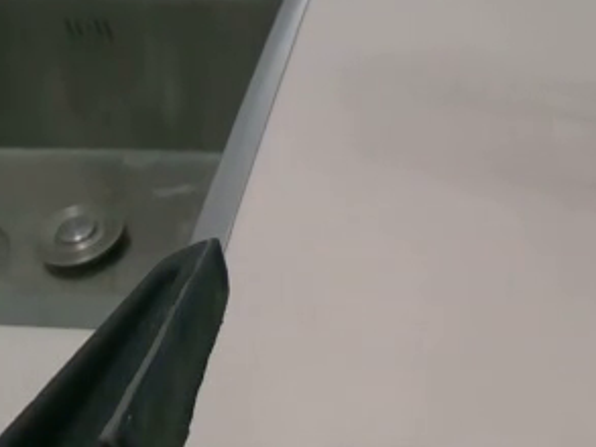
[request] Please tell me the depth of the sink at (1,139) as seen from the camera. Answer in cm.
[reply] 80.5 centimeters
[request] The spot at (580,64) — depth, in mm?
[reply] 507 millimeters
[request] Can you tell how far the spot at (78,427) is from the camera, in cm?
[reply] 8.7 centimeters
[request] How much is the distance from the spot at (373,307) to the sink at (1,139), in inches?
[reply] 23.2 inches
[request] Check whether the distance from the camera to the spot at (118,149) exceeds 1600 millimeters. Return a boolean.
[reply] false
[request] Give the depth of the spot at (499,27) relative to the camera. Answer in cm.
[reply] 56.0 centimeters
